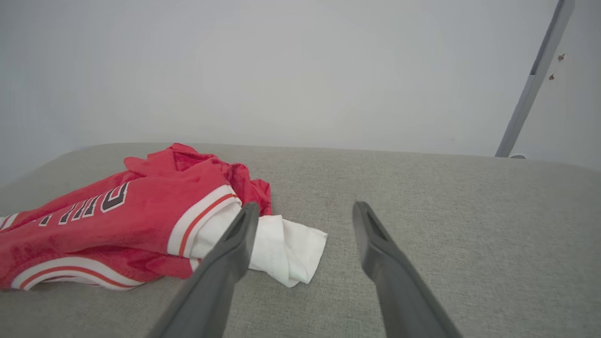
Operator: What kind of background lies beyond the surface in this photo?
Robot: The background is a plain, pale wall.
Operator: Give me the depth of the surface at column 276, row 187.
Robot: 31.0 centimetres.
Operator: depth from camera for the point seen at column 155, row 206
Robot: 18.9 centimetres.
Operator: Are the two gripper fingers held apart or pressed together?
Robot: The two gripper fingers are held apart.
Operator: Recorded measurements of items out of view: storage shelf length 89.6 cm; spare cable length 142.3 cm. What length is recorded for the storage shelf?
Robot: The recorded length of the storage shelf is 89.6 cm.
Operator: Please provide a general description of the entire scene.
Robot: A crumpled red garment with white trim lies on the left side of a grey surface, with a piece of white fabric beside it. Two dark gripper fingers extend into view from the bottom edge. A plain pale wall stands behind the surface, and a slanted grey bar is visible at the upper right.
